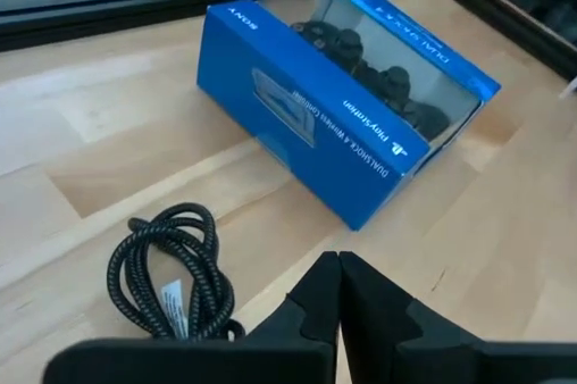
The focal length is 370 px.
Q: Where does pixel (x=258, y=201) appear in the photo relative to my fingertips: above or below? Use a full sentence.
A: Pixel (x=258, y=201) appears above the fingertips in the photo.
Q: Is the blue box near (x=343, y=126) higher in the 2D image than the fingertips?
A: Yes.
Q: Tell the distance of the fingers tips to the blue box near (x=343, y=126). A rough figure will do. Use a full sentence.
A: The straight-line distance between the gripper tips and the blue box is 134 millimeters.
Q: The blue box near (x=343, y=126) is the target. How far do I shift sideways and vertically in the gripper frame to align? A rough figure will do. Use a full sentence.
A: To line the gripper up with the blue box near (x=343, y=126) in its own frame, it should move 16 millimeters to the right and 26 millimeters up.
